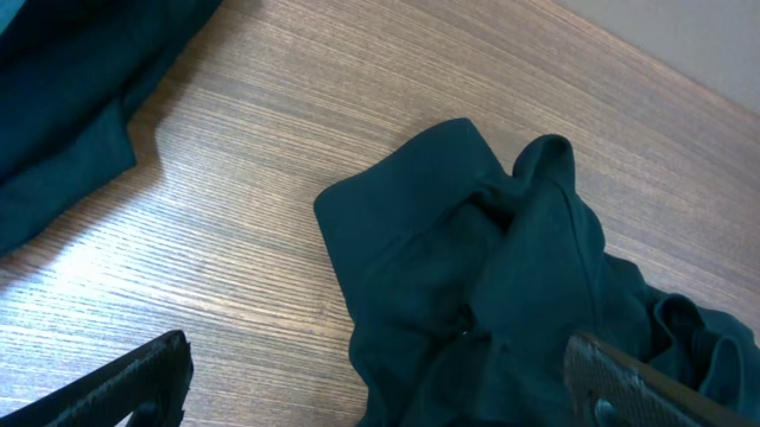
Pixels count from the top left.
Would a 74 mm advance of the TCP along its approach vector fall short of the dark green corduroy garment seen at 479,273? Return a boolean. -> true
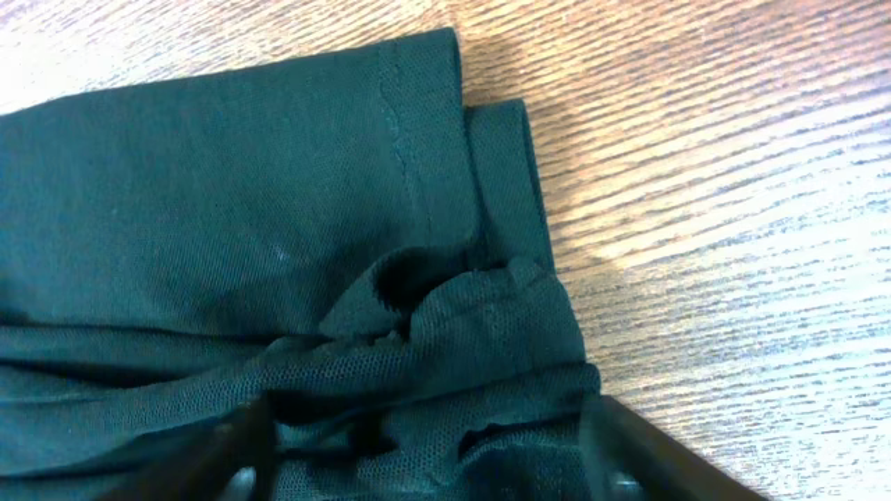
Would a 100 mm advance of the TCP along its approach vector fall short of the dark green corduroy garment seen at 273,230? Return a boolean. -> false
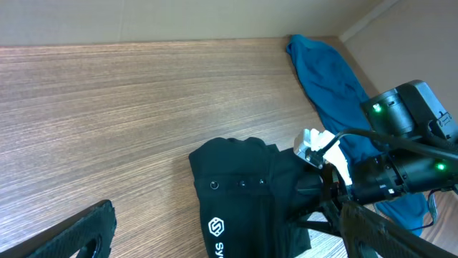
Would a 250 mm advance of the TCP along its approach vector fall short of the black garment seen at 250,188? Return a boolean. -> false
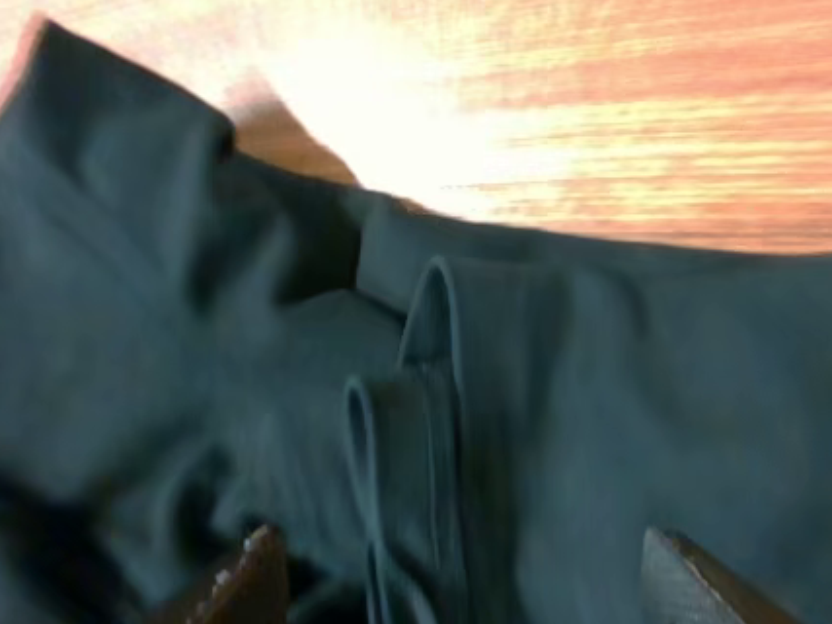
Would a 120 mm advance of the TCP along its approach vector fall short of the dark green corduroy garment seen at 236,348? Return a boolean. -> false
